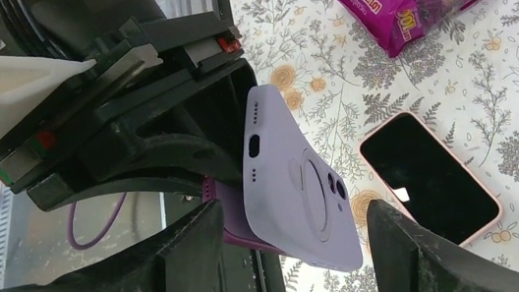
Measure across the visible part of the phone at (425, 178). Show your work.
Physical size ≈ 14.8 cm
Opposite edges: (377, 129), (479, 234)
Apparent size = √((479 - 377)² + (234 - 129)²) = 146 px
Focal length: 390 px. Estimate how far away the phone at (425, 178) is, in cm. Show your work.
Distance from the camera = focal length · physical size / apparent size = 390 · 14.8 / 146 = 39.5 cm
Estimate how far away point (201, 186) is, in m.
0.180
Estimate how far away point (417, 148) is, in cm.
40.4
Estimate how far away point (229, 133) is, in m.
0.182
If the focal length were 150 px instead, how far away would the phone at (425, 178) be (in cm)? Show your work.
Distance from the camera = focal length · physical size / apparent size = 150 · 14.8 / 146 = 15.2 cm
